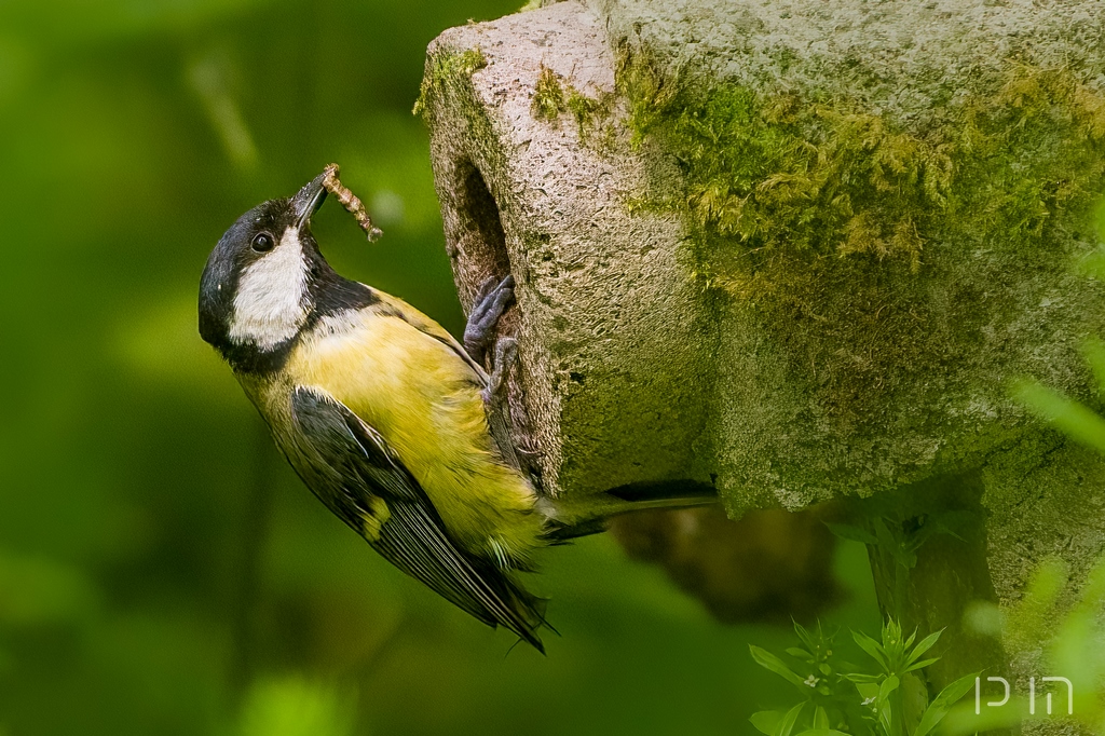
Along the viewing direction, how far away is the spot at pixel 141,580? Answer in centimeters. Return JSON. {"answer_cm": 33.7}
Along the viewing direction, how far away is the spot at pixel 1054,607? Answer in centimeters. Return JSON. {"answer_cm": 21.5}
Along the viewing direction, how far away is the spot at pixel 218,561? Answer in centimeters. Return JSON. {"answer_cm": 33.8}
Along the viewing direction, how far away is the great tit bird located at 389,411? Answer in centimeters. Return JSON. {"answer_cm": 26.2}
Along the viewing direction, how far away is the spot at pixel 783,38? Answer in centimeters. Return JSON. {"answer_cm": 20.4}
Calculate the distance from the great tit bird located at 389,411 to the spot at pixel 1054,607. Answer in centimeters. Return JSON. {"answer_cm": 13.4}
